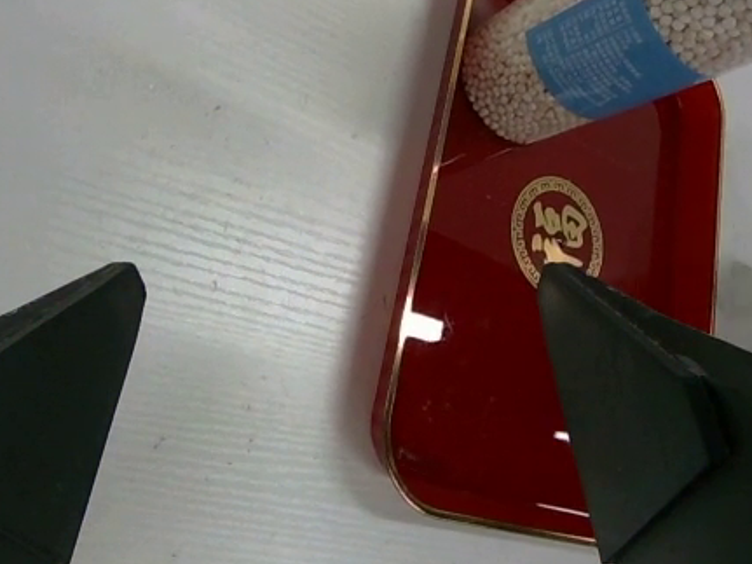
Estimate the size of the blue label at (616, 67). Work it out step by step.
Real span ≈ 4.3 cm
Opposite edges: (579, 1), (637, 105)
Span in pixels = √((637 - 579)² + (105 - 1)²) = 119 px
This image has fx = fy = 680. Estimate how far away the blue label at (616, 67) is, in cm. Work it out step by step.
Depth = focal length · real span / span in pixels = 680 · 4.3 / 119 = 24.6 cm
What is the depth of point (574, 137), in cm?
31.9
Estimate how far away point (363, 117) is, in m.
0.265
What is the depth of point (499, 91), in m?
0.271
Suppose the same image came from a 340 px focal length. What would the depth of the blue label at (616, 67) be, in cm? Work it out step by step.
Depth = focal length · real span / span in pixels = 340 · 4.3 / 119 = 12.3 cm
